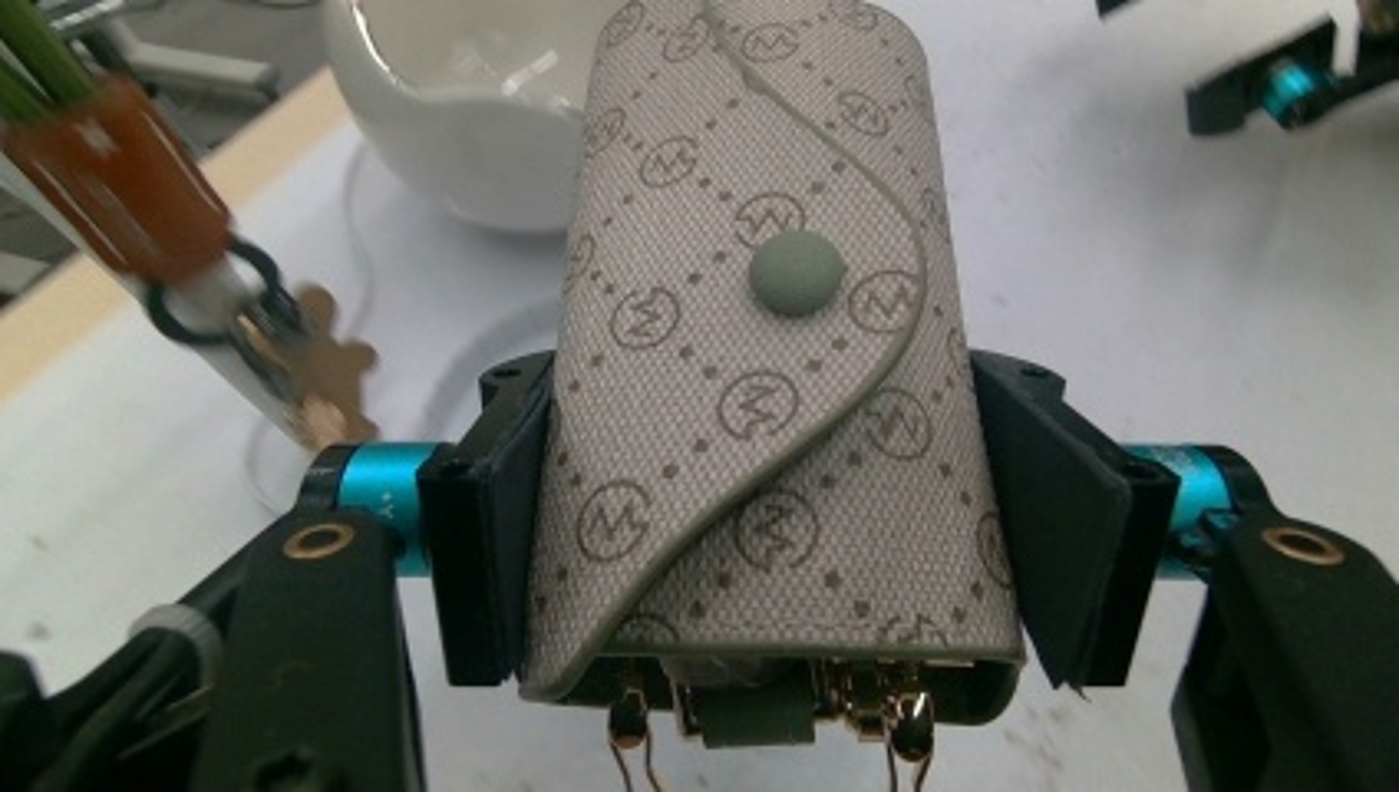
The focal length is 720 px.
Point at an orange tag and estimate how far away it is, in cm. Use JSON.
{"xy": [103, 160], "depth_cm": 12.6}
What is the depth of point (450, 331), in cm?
24.9
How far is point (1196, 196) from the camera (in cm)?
28.5
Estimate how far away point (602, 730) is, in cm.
18.7
